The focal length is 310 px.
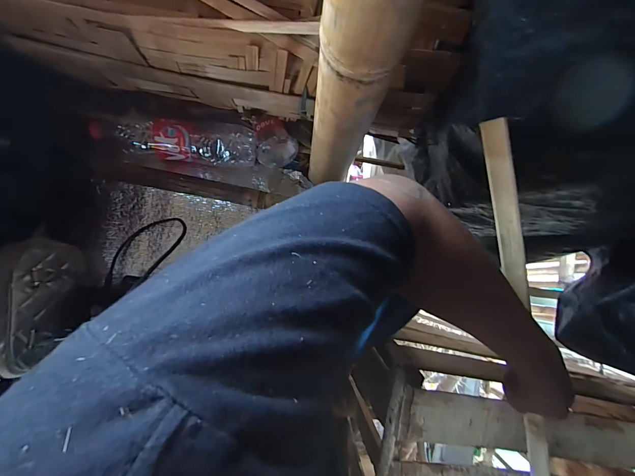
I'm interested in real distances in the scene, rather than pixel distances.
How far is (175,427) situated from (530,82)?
0.40 meters

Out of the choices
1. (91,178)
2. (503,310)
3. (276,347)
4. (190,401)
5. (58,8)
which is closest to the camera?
(190,401)

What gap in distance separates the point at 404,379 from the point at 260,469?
1.423 feet

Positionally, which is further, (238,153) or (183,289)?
(238,153)

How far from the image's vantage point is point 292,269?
6.15 inches

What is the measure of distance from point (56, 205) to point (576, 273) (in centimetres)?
133.3

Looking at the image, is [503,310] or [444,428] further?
[444,428]

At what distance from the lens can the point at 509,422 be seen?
487 mm

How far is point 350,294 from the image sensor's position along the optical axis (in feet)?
0.55

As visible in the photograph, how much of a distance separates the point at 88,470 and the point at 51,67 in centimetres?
69.4

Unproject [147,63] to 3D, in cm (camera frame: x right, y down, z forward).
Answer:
(-25.6, -26.3, 47.5)

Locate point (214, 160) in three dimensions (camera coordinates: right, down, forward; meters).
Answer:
(-0.215, -0.161, 0.658)

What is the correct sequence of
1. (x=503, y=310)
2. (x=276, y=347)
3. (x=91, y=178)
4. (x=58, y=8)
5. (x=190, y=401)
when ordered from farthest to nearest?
(x=91, y=178) → (x=58, y=8) → (x=503, y=310) → (x=276, y=347) → (x=190, y=401)

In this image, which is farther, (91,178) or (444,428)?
(91,178)

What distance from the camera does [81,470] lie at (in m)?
0.09

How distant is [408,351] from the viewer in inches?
21.48

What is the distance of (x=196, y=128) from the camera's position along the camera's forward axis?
2.186 feet

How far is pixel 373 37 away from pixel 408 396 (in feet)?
1.53

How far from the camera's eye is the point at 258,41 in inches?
17.27

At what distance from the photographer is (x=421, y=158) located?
0.72 m

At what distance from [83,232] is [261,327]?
2.208ft

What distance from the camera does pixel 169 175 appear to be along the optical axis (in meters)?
0.66

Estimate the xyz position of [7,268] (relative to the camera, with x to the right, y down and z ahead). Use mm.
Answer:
(-496, 49, 505)
